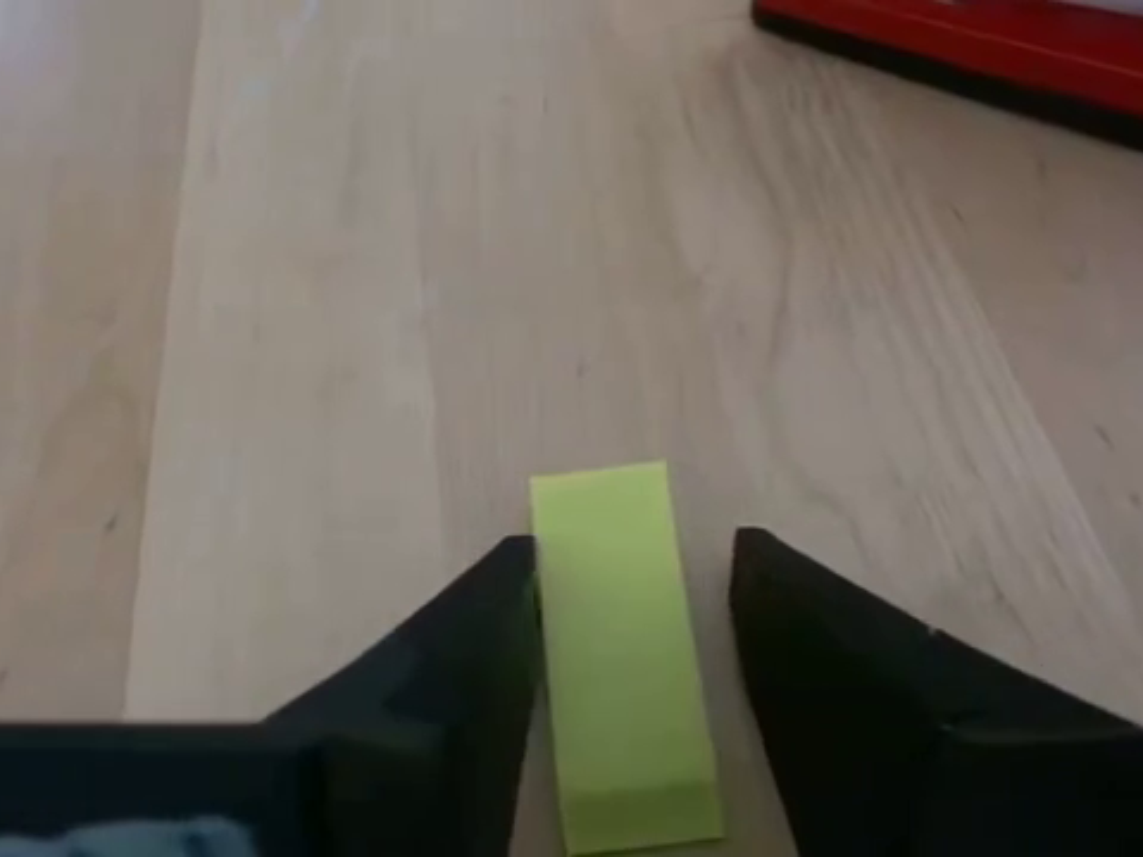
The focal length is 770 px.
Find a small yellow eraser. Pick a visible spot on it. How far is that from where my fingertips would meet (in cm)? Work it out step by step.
Where the fingertips would meet: pixel (629, 563), depth ≈ 10.9 cm
Small yellow eraser: pixel (617, 643), depth ≈ 8.7 cm
Forward = object depth - fingertip depth = 8.7 - 10.9 = -2.2 cm
Right of the fingertips ≈ -0.3 cm
Down from the fingertips ≈ 0.5 cm
Total distance = √(forward² + right² + down²) = √((-2.2)² + (-0.3)² + 0.5²) = 2.3 cm
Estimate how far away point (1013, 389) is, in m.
0.107
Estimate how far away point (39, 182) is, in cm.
13.2
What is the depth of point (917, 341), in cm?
11.0
